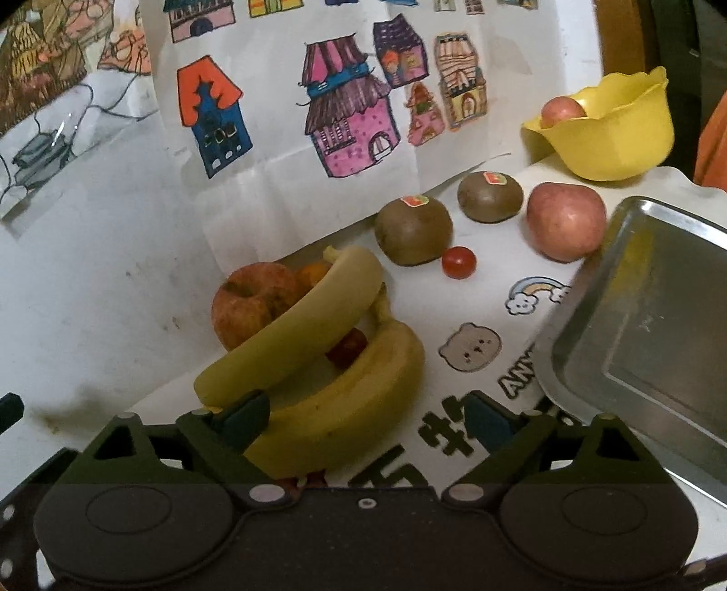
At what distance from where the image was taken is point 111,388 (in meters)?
0.201

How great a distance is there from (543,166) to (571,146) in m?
0.084

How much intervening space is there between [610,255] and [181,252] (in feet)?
1.043

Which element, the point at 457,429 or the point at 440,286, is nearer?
the point at 457,429

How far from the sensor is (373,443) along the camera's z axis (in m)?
0.162

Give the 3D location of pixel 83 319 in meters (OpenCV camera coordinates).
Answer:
(-0.193, 0.005, 0.172)

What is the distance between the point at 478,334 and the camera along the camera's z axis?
8.11 inches

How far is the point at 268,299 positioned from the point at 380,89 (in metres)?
0.184

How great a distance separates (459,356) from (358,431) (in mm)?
81

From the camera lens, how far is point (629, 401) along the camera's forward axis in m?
0.142

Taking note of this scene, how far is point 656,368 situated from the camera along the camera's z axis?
149 mm

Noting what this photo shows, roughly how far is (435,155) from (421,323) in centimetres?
16.6

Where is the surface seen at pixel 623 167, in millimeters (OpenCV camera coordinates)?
(286, -161, 272)

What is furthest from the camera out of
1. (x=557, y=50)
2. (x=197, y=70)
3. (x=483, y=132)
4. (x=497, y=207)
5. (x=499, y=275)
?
(x=557, y=50)

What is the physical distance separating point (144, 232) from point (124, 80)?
0.335 ft

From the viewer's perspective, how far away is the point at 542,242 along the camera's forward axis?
8.96 inches

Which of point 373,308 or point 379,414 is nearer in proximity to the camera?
point 379,414

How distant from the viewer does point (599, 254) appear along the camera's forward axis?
21.3cm

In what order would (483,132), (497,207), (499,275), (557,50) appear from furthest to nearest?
(557,50)
(483,132)
(497,207)
(499,275)

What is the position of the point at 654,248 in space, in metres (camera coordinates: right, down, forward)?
(0.262, -0.058, 0.222)

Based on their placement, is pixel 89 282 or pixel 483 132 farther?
pixel 483 132

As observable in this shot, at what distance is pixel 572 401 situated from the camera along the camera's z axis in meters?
0.143

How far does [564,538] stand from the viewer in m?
0.039
